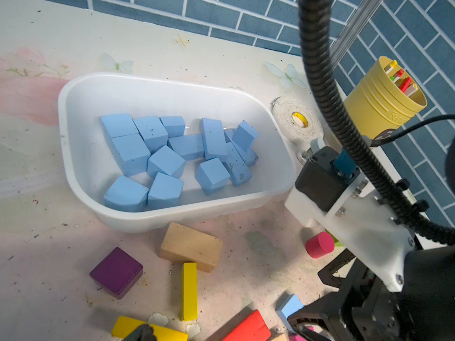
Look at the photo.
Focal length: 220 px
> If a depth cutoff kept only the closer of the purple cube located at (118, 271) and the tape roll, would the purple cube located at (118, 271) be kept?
yes
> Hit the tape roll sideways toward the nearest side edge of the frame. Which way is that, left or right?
right
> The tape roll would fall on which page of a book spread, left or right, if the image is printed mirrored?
left
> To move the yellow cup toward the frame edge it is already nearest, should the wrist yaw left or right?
left
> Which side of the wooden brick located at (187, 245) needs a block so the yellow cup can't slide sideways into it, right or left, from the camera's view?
right
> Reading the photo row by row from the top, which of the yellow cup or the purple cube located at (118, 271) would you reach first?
the yellow cup
